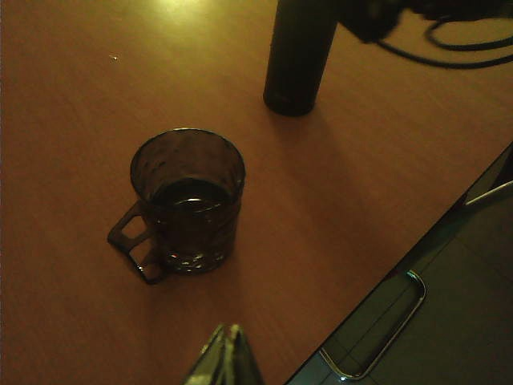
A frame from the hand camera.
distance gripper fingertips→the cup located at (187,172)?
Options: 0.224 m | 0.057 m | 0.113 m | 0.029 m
0.224 m
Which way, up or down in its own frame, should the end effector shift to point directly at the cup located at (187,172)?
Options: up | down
down
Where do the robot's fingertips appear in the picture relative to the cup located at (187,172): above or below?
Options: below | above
below
